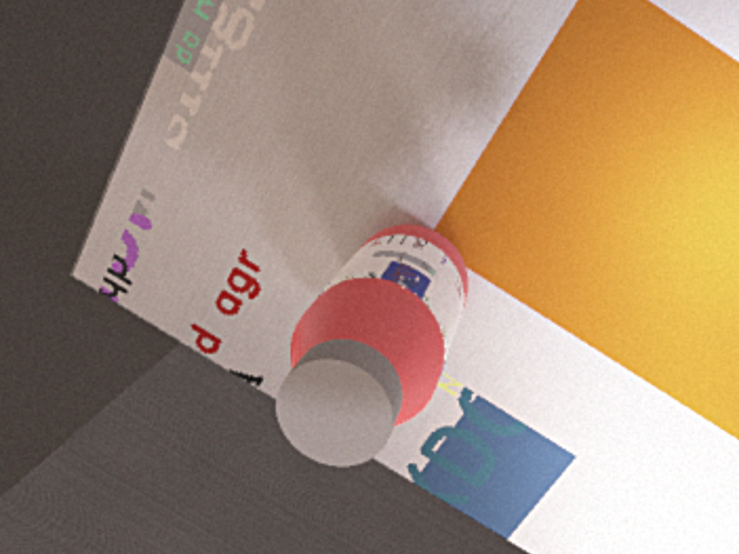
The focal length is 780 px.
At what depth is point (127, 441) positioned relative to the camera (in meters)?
0.525

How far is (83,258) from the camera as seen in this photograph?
320mm

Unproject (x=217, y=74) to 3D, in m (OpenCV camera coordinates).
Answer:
(-0.052, -0.069, 0.284)

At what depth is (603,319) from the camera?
0.914 feet

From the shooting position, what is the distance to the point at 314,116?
0.281 meters

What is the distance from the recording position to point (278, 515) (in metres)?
0.534

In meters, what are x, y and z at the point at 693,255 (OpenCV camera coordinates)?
(0.112, -0.007, 0.264)

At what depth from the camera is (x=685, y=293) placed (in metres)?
0.269

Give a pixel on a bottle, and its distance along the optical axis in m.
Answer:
(373, 346), 0.202 m

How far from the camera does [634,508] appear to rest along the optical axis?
0.299m

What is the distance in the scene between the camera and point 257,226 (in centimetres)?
29.8
